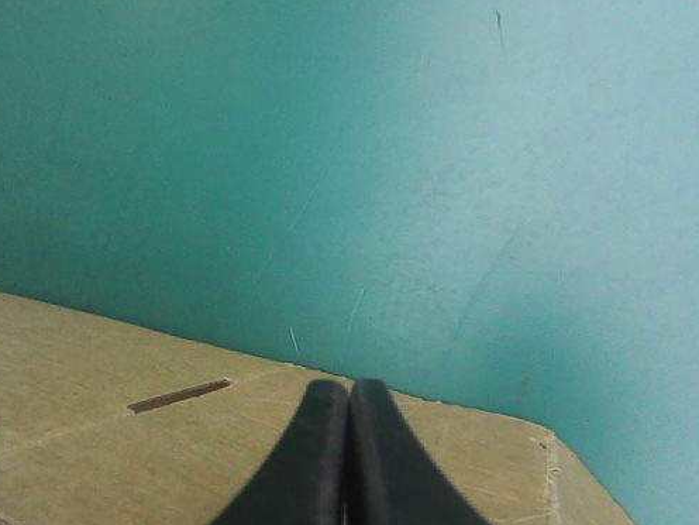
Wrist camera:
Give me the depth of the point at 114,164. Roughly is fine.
Roughly 13 inches from the viewpoint.
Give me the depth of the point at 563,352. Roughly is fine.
Roughly 10 inches from the viewpoint.
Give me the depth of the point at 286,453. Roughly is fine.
Roughly 4 inches from the viewpoint.
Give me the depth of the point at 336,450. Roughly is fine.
Roughly 4 inches from the viewpoint.
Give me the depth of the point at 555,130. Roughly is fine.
Roughly 11 inches from the viewpoint.
